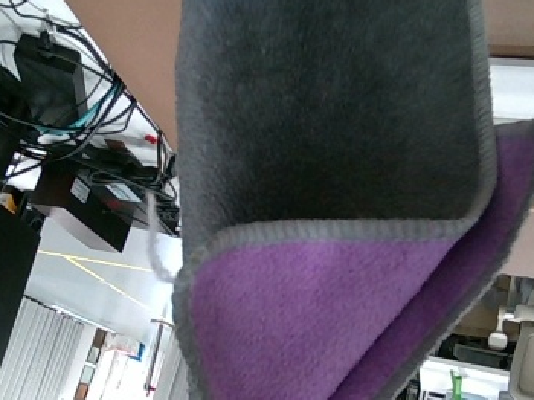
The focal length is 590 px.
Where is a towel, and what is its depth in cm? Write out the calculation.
Location: (354, 193)
Opposite edges: (181, 216), (520, 220)
Size in the image = sqrt((520 - 181)**2 + (220 - 216)**2) = 339 px
True size ~ 9.8 cm
Distance from the camera = focal length * true size / size in the image = 590 * 9.8 / 339 = 17.1 cm
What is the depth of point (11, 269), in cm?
109.6
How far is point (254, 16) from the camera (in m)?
0.18
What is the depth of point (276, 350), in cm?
15.8
